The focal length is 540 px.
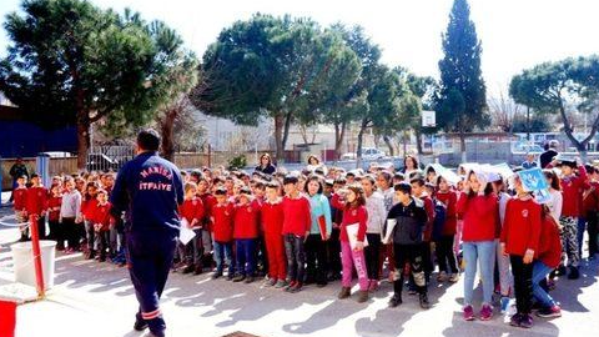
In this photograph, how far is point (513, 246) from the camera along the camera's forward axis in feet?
19.0

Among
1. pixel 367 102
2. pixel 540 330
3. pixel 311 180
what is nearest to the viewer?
pixel 540 330

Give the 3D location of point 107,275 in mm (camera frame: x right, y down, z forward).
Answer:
(-3076, 1717, 8964)

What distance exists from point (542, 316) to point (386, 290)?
7.02 ft

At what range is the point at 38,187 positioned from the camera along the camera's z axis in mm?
12329

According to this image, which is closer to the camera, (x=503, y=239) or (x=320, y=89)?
(x=503, y=239)

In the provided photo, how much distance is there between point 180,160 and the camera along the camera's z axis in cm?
2754

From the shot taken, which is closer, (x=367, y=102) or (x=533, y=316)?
(x=533, y=316)

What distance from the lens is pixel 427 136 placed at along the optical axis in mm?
45786

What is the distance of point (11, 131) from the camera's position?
87.6ft

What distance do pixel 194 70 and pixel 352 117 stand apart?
10.1 meters

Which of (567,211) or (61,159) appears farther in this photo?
(61,159)

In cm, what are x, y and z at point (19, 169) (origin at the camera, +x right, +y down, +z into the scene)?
(-970, 1, 1942)

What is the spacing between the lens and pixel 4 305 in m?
4.98

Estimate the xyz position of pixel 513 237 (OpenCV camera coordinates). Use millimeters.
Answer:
(2347, 760, 5809)

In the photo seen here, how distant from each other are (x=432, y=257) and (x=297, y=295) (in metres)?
2.36

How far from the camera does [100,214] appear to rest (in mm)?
10153

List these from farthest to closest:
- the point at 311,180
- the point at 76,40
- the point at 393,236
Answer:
the point at 76,40, the point at 311,180, the point at 393,236

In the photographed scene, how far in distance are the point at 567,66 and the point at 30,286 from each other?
3797 cm

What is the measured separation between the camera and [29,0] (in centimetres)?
2066

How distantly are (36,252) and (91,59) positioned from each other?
1485cm

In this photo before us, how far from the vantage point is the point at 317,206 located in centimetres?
760

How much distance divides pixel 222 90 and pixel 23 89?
8486 millimetres
